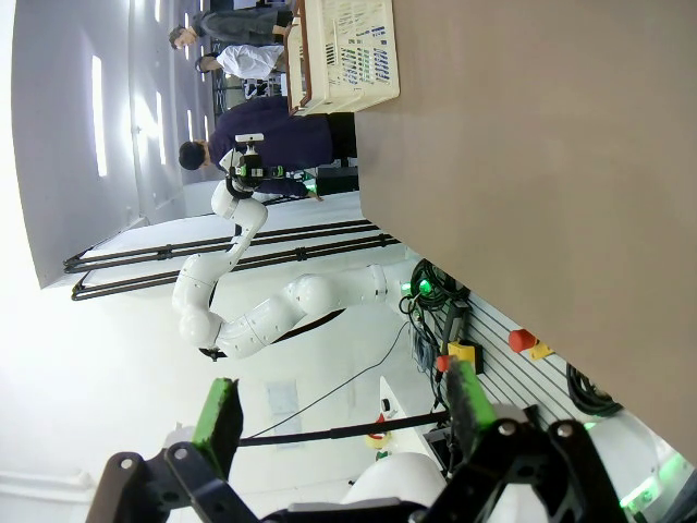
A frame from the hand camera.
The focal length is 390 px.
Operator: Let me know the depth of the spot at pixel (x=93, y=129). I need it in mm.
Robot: 2630 mm, roughly.
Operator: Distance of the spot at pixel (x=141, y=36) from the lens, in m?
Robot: The depth is 3.570 m.
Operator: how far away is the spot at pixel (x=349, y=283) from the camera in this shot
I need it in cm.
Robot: About 108.8 cm from the camera.
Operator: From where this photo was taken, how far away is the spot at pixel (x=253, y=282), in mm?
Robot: 1965 mm.
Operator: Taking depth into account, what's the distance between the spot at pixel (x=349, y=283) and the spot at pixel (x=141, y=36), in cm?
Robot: I'd say 442.9 cm.
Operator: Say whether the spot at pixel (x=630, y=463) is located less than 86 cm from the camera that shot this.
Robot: Yes
